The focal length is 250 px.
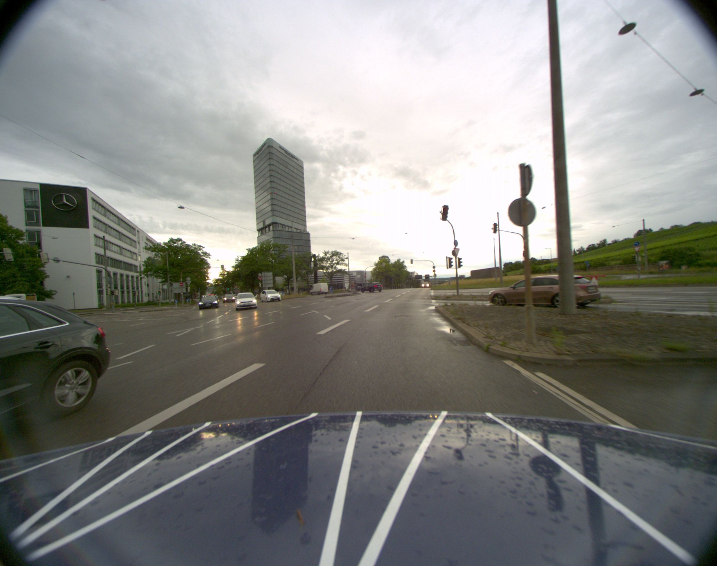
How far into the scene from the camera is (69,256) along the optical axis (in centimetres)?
4446

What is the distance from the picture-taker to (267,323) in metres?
11.7

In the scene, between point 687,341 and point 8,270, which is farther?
point 8,270

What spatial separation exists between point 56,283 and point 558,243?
226 feet

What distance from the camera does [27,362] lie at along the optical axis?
2.80m

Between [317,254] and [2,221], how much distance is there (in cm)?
5277

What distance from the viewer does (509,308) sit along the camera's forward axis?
10.9 m

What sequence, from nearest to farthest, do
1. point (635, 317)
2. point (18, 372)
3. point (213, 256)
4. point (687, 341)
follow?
1. point (18, 372)
2. point (687, 341)
3. point (635, 317)
4. point (213, 256)

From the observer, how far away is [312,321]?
1153cm

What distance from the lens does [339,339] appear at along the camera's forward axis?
24.8 feet

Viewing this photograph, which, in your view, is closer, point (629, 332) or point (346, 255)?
point (629, 332)

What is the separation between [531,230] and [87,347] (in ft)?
25.1

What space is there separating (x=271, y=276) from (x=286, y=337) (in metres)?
45.2

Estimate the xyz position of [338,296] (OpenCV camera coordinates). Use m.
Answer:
(-2.64, 1.36, 31.94)

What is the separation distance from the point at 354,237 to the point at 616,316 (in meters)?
40.4

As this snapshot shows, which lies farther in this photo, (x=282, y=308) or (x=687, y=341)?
(x=282, y=308)

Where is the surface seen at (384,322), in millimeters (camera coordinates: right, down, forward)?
(980, 1464, 10038)

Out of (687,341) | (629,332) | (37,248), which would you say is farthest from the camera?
(37,248)

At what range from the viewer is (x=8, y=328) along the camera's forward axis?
2.82 meters

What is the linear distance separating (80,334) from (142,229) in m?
97.0

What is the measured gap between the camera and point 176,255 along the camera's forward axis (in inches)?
2204

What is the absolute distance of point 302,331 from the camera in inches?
357

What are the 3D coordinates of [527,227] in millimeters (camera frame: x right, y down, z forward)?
(3266, -1135, 4897)
